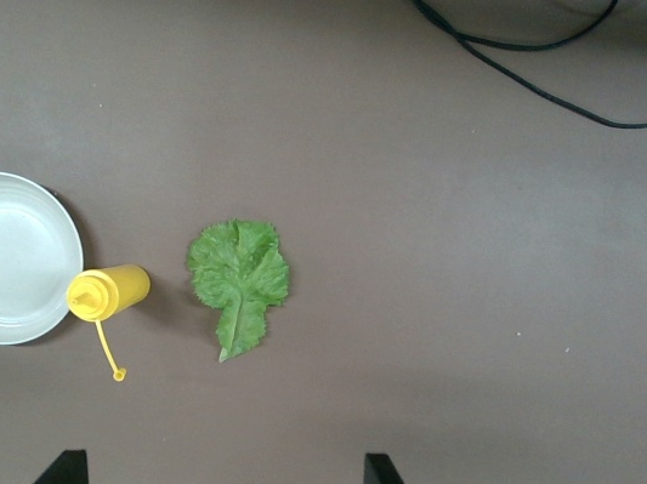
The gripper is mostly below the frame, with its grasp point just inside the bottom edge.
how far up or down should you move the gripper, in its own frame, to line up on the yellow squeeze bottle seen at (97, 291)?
Up by 0.031 m.
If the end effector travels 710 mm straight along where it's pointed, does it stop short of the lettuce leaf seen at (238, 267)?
No.
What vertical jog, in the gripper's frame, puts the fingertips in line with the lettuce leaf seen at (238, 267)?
Up by 0.044 m.
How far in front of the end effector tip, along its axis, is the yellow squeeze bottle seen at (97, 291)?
About 0.261 m.
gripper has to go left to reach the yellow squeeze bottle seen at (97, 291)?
Yes.
